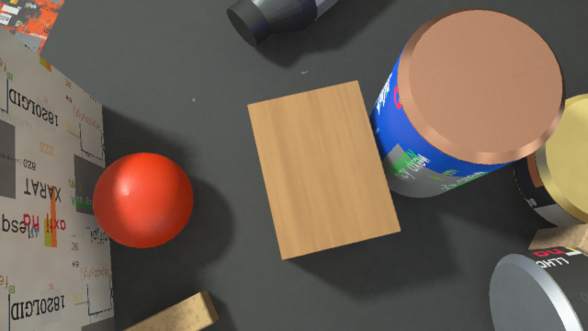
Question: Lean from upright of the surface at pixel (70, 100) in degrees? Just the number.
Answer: 0

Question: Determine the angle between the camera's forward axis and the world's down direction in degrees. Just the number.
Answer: 12

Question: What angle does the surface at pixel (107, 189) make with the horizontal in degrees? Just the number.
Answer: 26

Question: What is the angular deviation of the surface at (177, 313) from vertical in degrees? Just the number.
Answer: 90

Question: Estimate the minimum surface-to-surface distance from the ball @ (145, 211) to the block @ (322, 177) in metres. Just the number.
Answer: 0.045

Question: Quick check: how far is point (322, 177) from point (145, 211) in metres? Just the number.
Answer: 0.096

